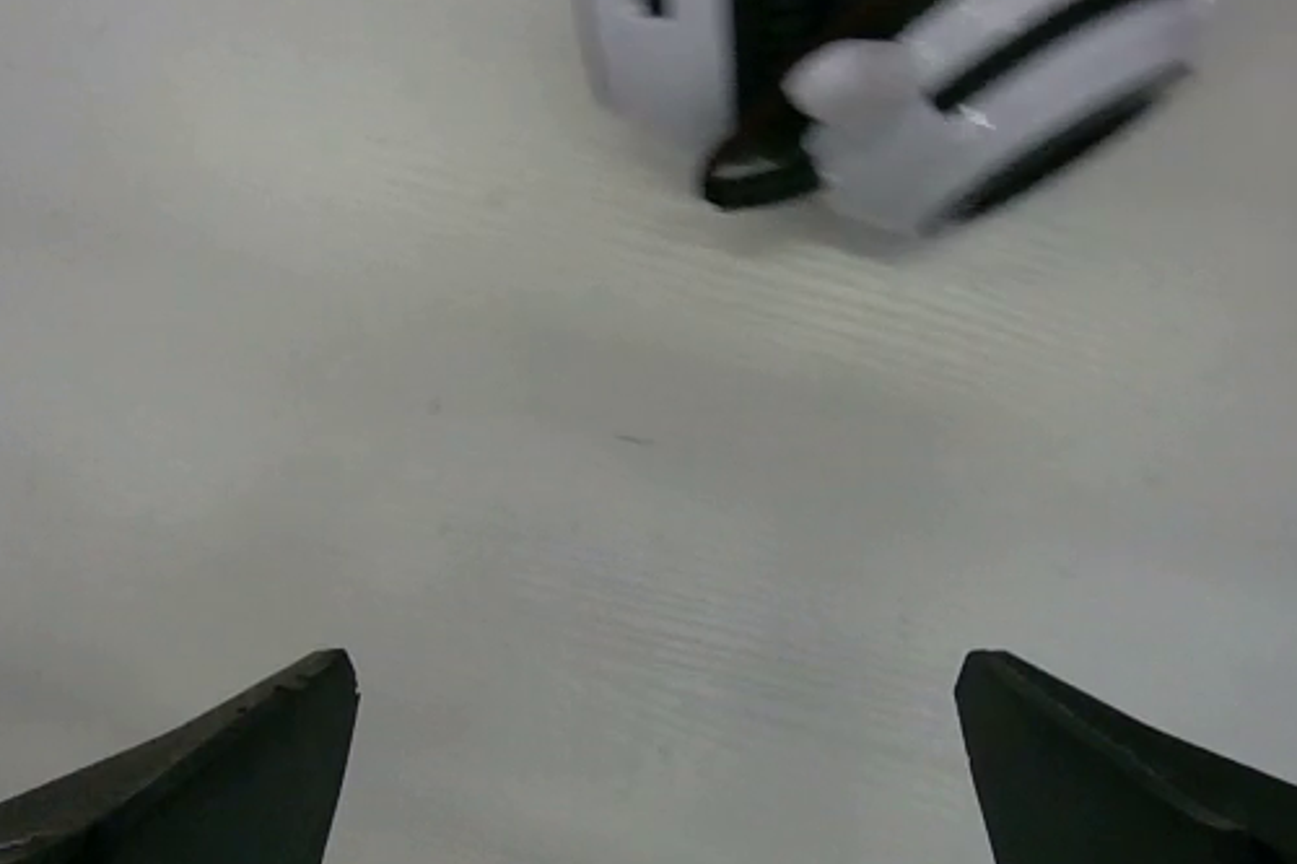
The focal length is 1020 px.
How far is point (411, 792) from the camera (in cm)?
33.5
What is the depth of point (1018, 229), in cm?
28.5
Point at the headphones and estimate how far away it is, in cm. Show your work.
Location: (909, 84)
Opposite edges: (584, 54), (1191, 54)
Size in pixels = 1191 - 584 = 607 px
True size: about 12.6 cm
Distance from the camera = focal length * true size / size in pixels = 1020 * 12.6 / 607 = 21.2 cm
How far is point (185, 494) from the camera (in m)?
0.329
